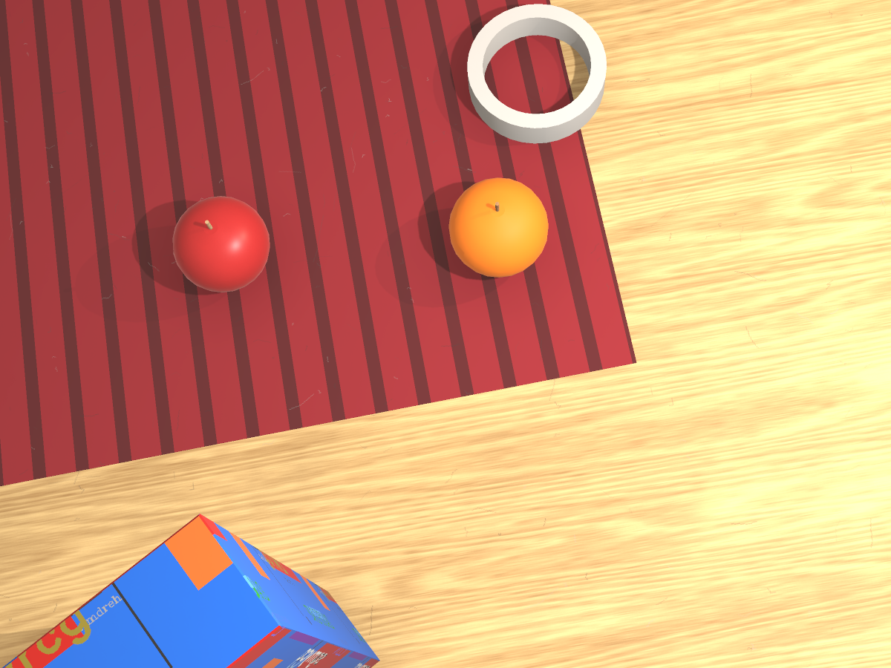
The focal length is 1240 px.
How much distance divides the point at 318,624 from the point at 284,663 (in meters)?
0.051

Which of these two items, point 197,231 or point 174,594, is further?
point 197,231

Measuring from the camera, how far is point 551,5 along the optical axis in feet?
2.889

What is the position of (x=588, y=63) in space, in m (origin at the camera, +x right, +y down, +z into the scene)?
(0.102, -0.193, 0.881)

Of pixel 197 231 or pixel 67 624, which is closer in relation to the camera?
pixel 67 624

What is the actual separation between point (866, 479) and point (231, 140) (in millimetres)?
495

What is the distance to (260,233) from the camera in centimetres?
82.2

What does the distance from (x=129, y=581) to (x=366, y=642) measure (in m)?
0.331

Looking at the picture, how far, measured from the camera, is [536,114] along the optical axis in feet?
2.809

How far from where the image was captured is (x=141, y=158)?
0.892m

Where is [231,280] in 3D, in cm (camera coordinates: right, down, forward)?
(-14.2, -3.5, 81.9)

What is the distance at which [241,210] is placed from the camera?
819 millimetres

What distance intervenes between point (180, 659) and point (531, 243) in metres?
0.415

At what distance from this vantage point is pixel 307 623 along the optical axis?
1.809ft

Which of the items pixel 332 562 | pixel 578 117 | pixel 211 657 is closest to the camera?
pixel 211 657

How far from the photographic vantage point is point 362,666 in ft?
2.429

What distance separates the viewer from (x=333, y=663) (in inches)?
25.38

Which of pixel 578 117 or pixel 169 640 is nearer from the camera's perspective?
pixel 169 640

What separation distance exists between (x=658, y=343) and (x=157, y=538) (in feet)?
1.168

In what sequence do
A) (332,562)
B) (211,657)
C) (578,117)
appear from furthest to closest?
(578,117)
(332,562)
(211,657)

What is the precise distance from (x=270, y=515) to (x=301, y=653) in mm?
268

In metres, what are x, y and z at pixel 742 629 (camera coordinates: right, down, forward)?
(0.185, 0.185, 0.771)

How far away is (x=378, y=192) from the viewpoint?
873mm
